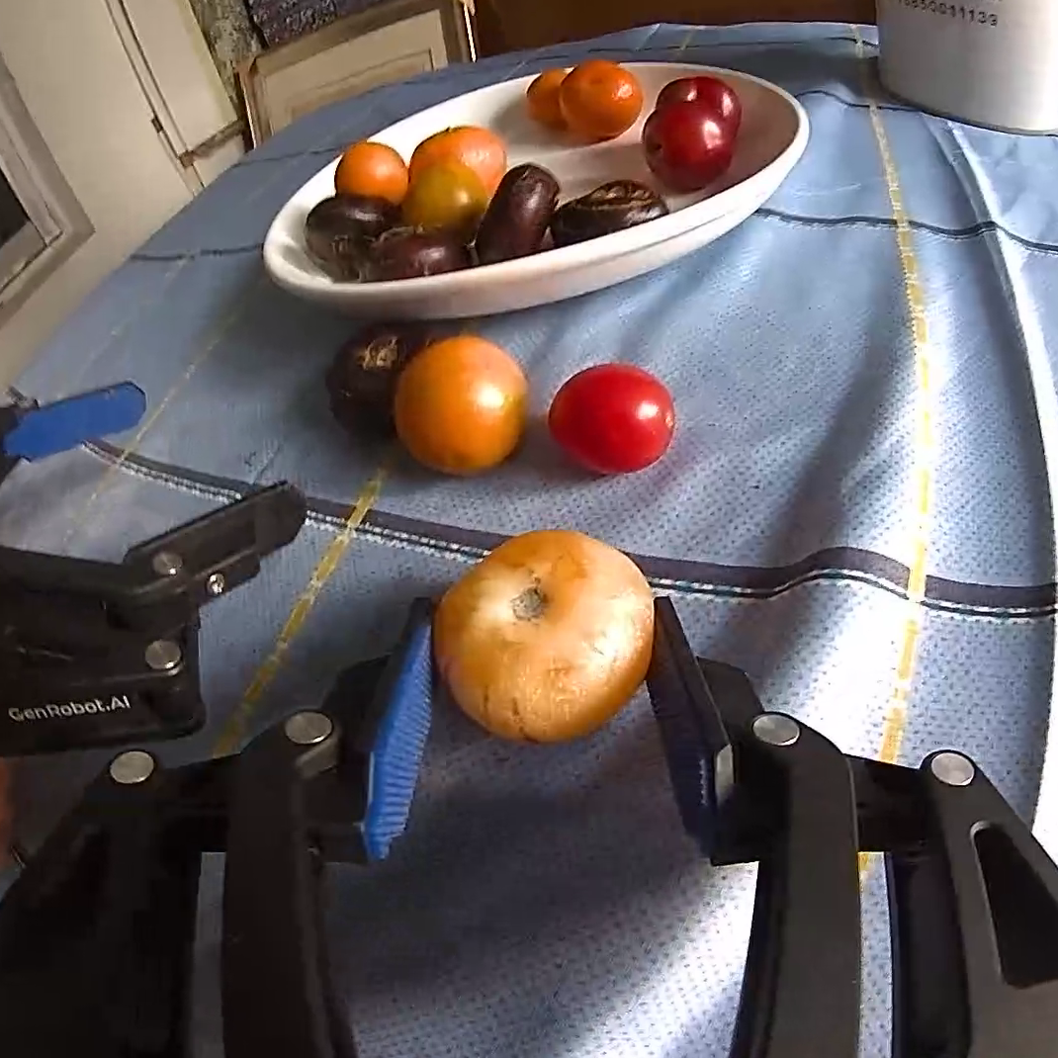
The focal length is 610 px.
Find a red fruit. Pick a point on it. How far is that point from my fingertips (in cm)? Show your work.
Where the fingertips would meet: at (550, 627), depth ≈ 12.9 cm
Red fruit: at (609, 417), depth ≈ 14.8 cm
Forward = object depth - fingertip depth = 14.8 - 12.9 = 1.9 cm
Right of the fingertips ≈ 1.5 cm
Down from the fingertips ≈ -4.7 cm
Straight-line distance = √(forward² + right² + down²) = √(1.9² + 1.5² + (-4.7)²) = 5.3 cm
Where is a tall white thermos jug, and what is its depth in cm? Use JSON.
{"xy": [966, 56], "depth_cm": 23.4}
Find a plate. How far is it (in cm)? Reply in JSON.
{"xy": [697, 221], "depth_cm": 17.1}
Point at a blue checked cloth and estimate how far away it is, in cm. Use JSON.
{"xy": [994, 484], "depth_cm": 12.7}
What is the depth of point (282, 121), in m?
1.217
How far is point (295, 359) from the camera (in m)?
0.245
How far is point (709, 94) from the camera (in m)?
0.233
